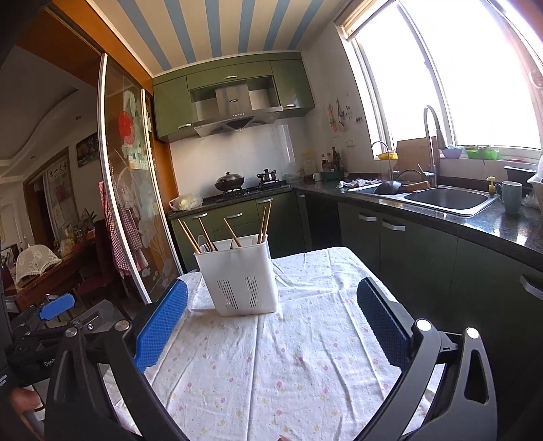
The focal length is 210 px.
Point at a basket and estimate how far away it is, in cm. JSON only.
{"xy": [238, 276], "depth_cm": 39.2}
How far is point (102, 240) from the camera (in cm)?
136.1
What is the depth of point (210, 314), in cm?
43.7
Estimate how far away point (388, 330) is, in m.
0.070
